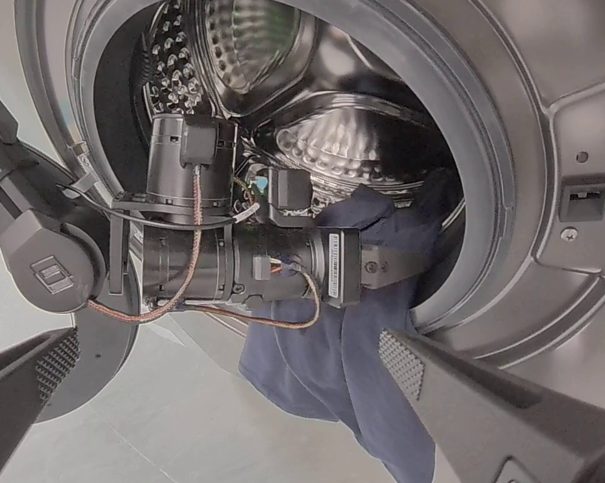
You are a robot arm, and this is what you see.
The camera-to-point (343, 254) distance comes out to 8 in.
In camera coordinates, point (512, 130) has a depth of 5 in.
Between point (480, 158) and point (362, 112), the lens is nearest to point (480, 158).
